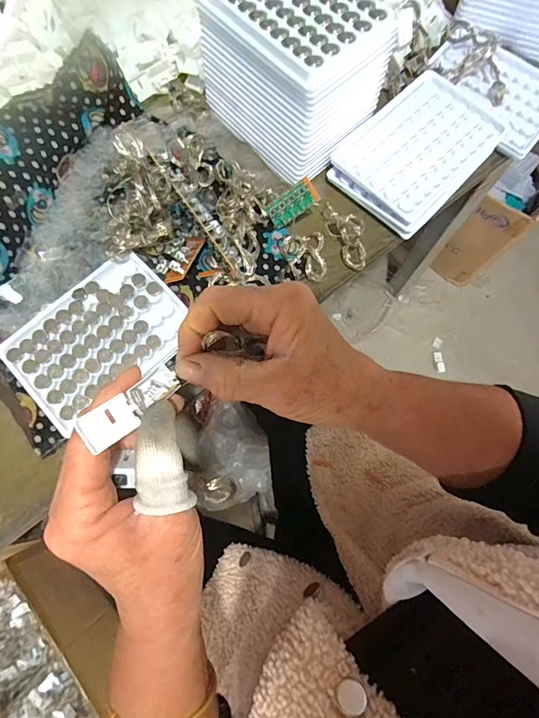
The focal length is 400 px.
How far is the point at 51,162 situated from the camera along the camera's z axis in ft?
1.086

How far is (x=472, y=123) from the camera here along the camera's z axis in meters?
0.353

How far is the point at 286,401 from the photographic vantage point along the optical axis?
206 millimetres

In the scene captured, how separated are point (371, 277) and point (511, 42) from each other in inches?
27.93

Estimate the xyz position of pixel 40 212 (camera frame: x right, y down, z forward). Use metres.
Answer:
(-0.194, -0.124, 0.338)

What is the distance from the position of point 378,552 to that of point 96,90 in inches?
17.93

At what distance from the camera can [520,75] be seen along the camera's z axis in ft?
1.264

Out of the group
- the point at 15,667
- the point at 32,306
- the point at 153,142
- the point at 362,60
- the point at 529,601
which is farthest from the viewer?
the point at 15,667

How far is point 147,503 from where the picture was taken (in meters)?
0.195

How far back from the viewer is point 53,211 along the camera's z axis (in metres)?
0.342

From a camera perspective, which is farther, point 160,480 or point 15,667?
point 15,667

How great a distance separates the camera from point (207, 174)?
36.1cm

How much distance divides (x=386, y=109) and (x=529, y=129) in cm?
13.6

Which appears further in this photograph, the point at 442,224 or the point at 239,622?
the point at 442,224

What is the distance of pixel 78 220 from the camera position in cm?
35.0

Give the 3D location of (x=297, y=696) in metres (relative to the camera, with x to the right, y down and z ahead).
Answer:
(0.016, 0.187, 0.221)

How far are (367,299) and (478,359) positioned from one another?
33.0cm

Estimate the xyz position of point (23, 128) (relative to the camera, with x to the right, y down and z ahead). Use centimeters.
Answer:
(-19.9, -18.7, 32.2)

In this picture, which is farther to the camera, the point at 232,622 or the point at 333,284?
the point at 232,622

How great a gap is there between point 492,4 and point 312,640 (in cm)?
54.8

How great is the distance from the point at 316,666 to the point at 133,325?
0.840 feet

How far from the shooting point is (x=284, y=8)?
0.952ft

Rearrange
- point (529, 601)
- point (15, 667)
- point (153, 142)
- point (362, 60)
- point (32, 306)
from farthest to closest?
point (15, 667) > point (153, 142) > point (32, 306) > point (362, 60) > point (529, 601)
